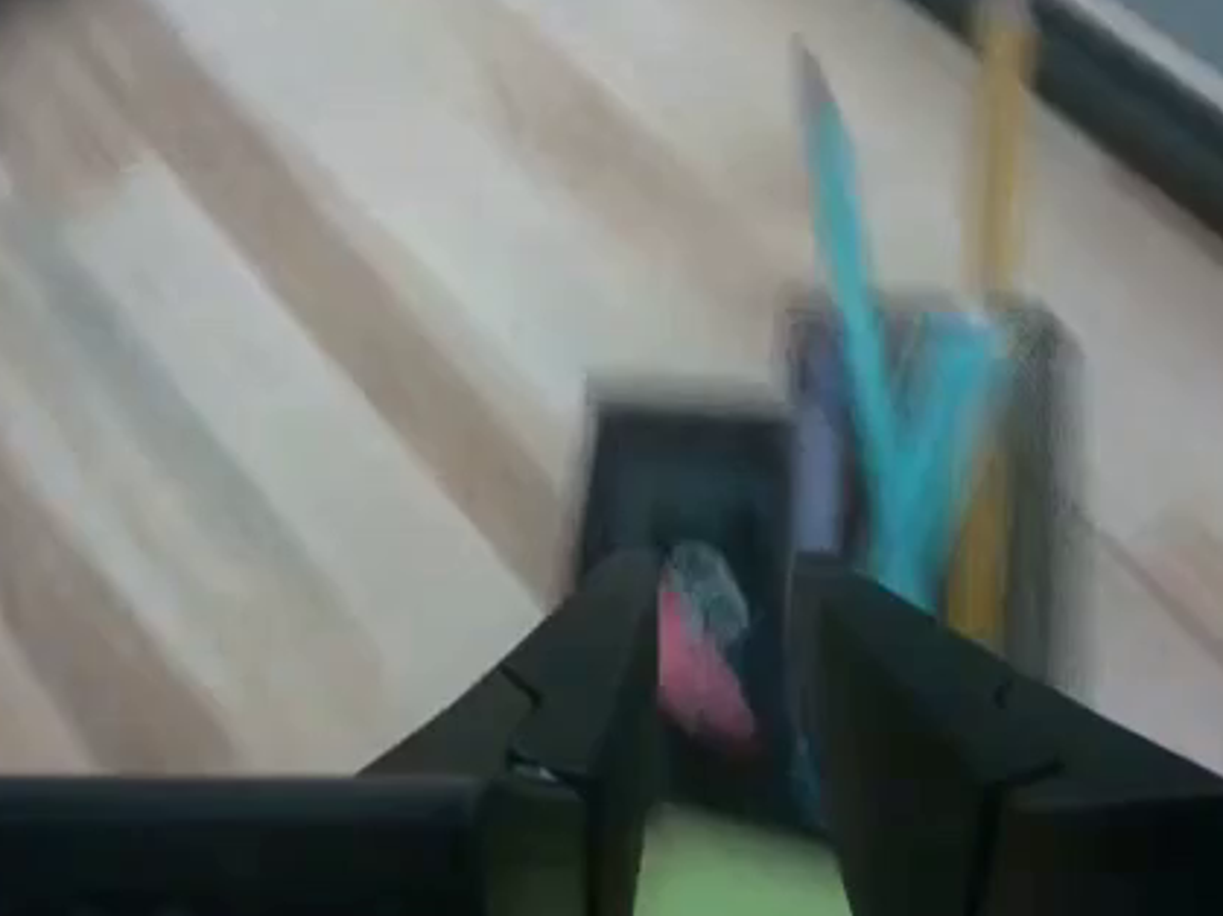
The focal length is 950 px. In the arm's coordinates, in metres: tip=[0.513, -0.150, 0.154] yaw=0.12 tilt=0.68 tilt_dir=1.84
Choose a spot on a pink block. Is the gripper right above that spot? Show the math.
Pink block: pixel (701, 657)
Going straight down, the gripper lands at: (744, 664)
Gap right in the image ~ -0.012 m
Gap up in the image ~ 0.001 m
Image right, in the arm's axes = (cos(yaw), sin(yaw)) = (cos(0.12), sin(0.12)) = (0.993, 0.120)
Image up, in the arm's axes = (-sin(yaw), cos(yaw)) = (-0.120, 0.993)
Move = gap right * image right + gap up * image up = -0.012 * (0.993, 0.120) + 0.001 * (-0.120, 0.993) = (-0.012, 0.000) m
New position = tip + move = (0.513, -0.150) + (-0.012, 0.000) = (0.501, -0.150) m
Distance to move = sqrt((-0.012)**2 + 0.000**2) = 0.012 m
Lined up (within 0.02 m)? 0.012 < 0.02, so yes
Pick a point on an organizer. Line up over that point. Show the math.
Organizer: pixel (649, 462)
Going straight down, the gripper lands at: (744, 664)
Gap right in the image ~ -0.027 m
Gap up in the image ~ 0.060 m
Image right, in the arm's axes = (cos(yaw), sin(yaw)) = (cos(0.12), sin(0.12)) = (0.993, 0.120)
Image up, in the arm's axes = (-sin(yaw), cos(yaw)) = (-0.120, 0.993)
Move = gap right * image right + gap up * image up = -0.027 * (0.993, 0.120) + 0.060 * (-0.120, 0.993) = (-0.034, 0.056) m
New position = tip + move = (0.513, -0.150) + (-0.034, 0.056) = (0.479, -0.094) m
Distance to move = sqrt((-0.034)**2 + 0.056**2) = 0.066 m
Lined up already (within 0.02 m)? 0.066 >= 0.02, so no
